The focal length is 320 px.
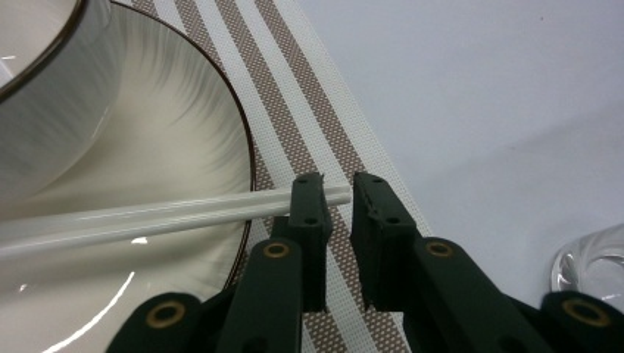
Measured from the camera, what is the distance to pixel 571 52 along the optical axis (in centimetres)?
21.6

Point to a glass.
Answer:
[592, 256]

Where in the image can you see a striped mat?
[295, 96]

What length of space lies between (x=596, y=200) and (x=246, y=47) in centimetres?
20.9

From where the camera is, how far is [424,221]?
15.3 centimetres

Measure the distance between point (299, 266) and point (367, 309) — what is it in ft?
0.26

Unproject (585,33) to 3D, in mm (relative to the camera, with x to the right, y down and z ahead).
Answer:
(196, -103, 226)

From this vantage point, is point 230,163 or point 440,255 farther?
point 230,163

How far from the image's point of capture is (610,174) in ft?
0.59

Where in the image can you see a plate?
(169,147)

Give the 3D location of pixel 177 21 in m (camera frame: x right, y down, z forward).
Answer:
(-0.077, -0.090, 0.182)

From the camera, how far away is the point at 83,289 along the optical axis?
120mm

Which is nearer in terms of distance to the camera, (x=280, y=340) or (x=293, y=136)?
(x=280, y=340)

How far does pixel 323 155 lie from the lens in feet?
0.53

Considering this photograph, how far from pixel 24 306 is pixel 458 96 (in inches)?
8.86

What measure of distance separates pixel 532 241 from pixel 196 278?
155 mm

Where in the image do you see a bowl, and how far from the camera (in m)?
[43,111], 0.081 m

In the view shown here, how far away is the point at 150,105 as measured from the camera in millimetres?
151

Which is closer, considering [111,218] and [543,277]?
[111,218]

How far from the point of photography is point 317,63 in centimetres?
18.3

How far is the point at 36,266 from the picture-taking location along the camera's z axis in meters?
0.12
